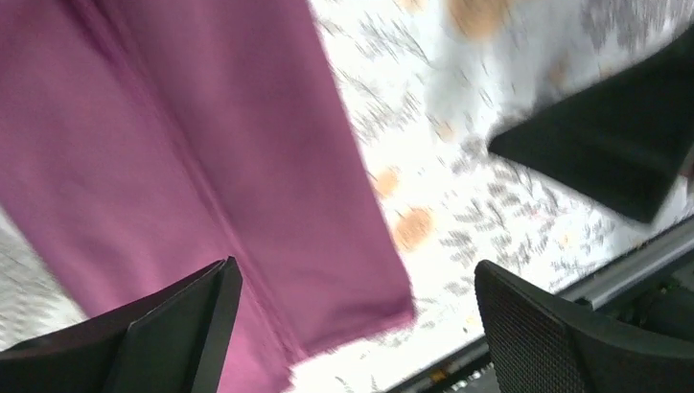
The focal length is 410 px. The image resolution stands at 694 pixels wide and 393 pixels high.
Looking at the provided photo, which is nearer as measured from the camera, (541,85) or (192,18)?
(192,18)

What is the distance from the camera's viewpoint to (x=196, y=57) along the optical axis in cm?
19.7

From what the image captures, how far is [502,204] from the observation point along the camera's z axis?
286mm

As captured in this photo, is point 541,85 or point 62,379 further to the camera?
point 541,85

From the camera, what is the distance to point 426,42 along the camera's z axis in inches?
9.21

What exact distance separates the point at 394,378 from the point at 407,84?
0.680 ft

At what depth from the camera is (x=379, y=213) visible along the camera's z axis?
0.254 metres

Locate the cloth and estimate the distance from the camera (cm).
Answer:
[192,150], 20.8 cm

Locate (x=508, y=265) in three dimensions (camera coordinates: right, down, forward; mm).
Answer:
(122, 52, 304)

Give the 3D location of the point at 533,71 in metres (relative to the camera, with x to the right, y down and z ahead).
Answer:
(0.121, -0.081, 0.264)

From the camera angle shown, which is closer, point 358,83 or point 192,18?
point 192,18

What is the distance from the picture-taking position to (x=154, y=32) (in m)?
0.189

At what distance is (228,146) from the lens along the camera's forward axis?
0.699 ft

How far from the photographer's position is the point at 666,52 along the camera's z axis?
144 mm

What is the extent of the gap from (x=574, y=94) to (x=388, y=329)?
0.185 metres

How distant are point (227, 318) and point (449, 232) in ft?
0.588

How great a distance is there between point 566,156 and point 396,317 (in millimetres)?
152

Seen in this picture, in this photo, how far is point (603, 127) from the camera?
0.166 metres
